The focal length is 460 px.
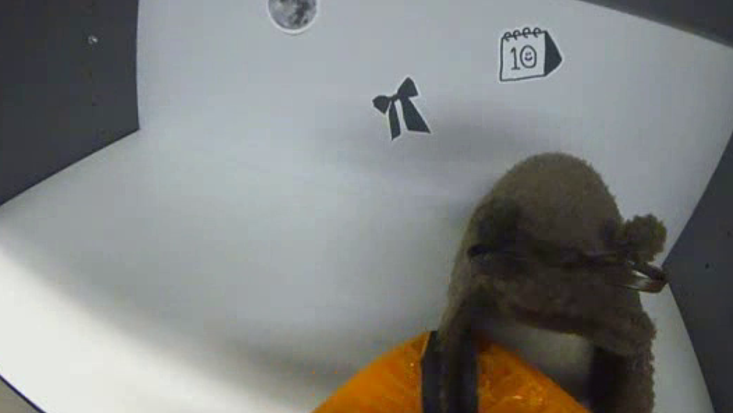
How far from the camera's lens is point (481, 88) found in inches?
10.82

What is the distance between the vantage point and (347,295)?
0.870 ft

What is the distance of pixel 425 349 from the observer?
5.48 inches

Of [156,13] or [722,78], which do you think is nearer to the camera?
[722,78]

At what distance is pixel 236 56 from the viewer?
319mm

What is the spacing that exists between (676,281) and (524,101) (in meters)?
0.194

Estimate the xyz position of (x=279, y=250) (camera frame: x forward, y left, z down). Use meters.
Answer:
(0.293, 0.058, 0.034)

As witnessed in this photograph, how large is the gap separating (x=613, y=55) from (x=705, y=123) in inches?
3.47

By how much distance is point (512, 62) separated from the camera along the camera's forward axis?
0.259m

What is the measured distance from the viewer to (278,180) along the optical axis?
36.1 cm

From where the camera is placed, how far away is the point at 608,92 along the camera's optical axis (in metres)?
0.248

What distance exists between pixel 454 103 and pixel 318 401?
0.221 m

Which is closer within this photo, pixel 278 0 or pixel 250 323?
pixel 250 323

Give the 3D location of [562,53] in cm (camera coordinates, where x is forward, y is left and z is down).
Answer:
(24.5, -12.2, -10.8)

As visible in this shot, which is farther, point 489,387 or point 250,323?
point 250,323

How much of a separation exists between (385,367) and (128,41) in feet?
1.207

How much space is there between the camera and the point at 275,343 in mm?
224

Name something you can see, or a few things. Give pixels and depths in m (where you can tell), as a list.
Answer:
- stickers (400,110): 0.301 m
- fuzzy brown slipper (563,265)
